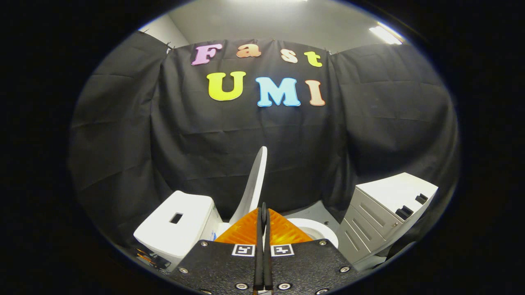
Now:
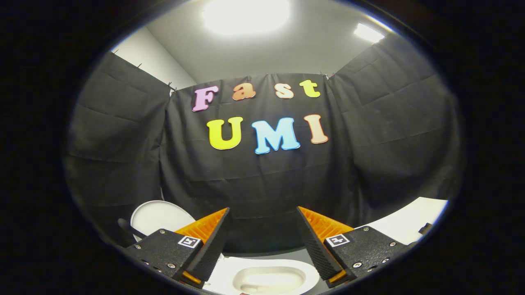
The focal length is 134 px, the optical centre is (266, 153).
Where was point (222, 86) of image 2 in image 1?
[226, 45]
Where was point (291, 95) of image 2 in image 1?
[295, 60]
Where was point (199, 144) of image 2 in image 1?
[197, 95]
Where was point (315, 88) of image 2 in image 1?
[318, 59]
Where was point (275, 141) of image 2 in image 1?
[278, 97]
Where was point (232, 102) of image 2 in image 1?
[236, 58]
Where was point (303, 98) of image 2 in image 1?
[306, 65]
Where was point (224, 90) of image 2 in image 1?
[228, 48]
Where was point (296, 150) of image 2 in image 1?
[296, 108]
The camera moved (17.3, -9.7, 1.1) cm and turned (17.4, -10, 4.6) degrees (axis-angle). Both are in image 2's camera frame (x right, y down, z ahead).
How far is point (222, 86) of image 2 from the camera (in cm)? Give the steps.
Same point in image 1: (226, 45)
Lens distortion: too large to triangulate
Estimated depth: about 130.3 cm
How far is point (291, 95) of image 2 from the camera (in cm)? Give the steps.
Same point in image 1: (295, 60)
Lens distortion: too large to triangulate
Estimated depth: about 125.9 cm
